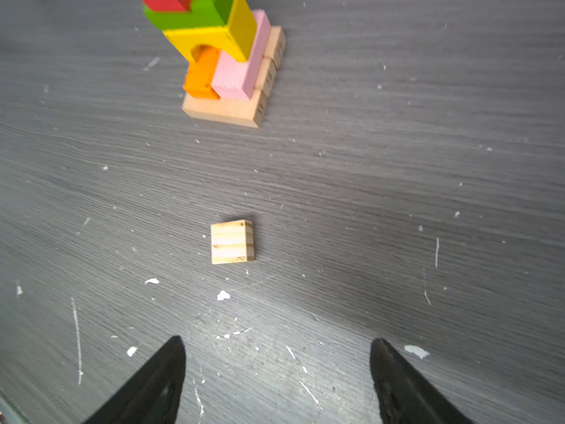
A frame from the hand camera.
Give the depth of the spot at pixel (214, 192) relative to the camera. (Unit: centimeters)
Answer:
20.6 centimeters
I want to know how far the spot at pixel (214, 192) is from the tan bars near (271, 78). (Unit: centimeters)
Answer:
10.1 centimeters
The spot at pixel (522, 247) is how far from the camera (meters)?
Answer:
0.135 meters
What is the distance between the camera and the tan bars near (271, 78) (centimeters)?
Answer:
19.7 centimeters
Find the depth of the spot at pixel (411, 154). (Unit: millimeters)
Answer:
160 millimeters
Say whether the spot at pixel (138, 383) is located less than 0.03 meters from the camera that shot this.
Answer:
no
